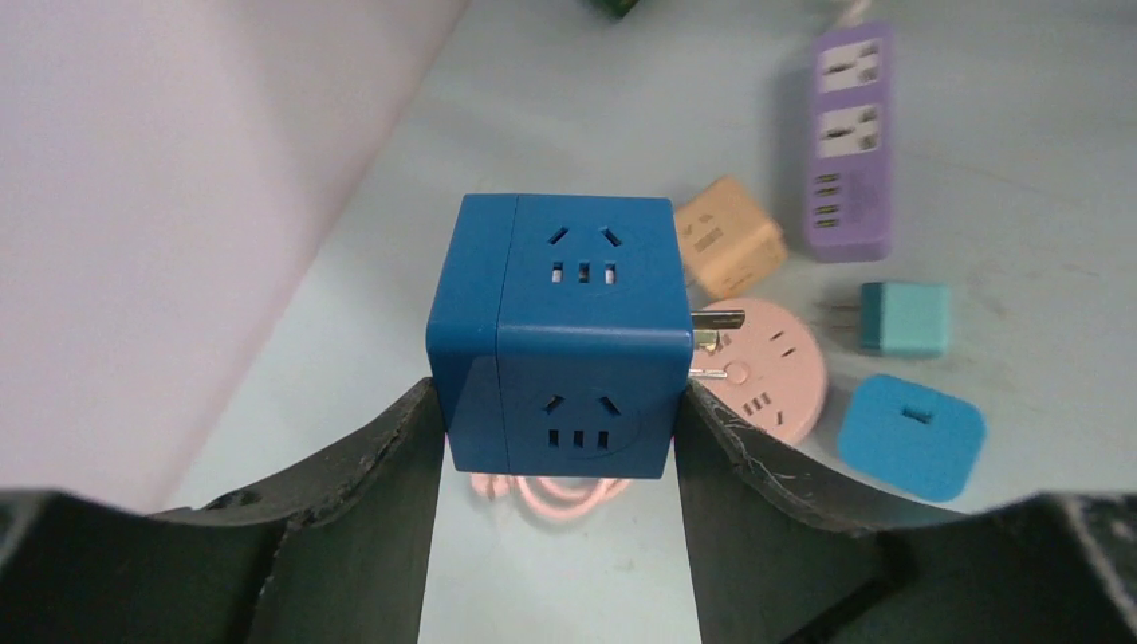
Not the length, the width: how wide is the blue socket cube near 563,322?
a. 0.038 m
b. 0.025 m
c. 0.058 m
c.

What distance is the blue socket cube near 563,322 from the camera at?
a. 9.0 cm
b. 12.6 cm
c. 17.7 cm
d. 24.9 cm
b.

